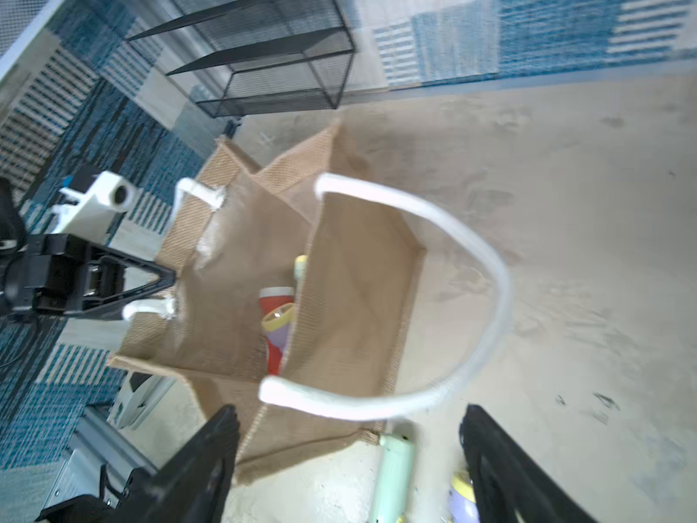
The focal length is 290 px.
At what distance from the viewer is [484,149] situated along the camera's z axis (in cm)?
44.3

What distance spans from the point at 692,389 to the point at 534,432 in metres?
0.14

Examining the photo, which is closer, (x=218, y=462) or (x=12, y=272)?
(x=218, y=462)

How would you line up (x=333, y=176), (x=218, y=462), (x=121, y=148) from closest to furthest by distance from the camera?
(x=218, y=462), (x=333, y=176), (x=121, y=148)

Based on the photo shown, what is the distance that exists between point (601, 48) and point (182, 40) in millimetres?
776

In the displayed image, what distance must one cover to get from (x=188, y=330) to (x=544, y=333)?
39.3 cm

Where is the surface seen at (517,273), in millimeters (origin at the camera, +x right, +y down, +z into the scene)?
(213, 13, 367)

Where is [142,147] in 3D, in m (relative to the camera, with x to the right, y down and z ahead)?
(-0.443, -0.230, 0.635)

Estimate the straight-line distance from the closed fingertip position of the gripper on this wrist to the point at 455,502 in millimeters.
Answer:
277

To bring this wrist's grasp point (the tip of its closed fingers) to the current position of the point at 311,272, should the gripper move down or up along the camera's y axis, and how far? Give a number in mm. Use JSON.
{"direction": "up", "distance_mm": 43}

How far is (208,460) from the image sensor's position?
0.08 metres

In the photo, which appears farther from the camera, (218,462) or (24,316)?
(24,316)

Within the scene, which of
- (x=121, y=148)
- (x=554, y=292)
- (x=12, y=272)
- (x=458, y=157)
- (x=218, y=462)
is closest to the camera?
(x=218, y=462)

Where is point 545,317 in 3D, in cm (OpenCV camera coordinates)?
(22.9, 6.1, 34.0)

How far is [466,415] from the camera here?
0.09 metres

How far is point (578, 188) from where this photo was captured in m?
0.37

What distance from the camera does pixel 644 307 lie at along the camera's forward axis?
0.31 metres

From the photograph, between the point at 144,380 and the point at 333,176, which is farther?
the point at 144,380

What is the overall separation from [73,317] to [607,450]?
0.53 m

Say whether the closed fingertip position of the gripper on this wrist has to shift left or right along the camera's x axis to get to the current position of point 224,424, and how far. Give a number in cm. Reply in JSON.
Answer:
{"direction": "left", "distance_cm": 3.8}

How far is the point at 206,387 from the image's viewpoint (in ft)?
0.78

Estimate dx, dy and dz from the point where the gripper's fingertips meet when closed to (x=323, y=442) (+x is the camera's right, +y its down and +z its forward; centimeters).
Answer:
(-2.4, 10.2, 17.1)

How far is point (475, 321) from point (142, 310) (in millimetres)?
370

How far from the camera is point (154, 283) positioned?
303 millimetres

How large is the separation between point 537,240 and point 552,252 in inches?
0.83

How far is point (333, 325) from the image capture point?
23.7 cm

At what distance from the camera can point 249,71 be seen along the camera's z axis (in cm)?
65.8
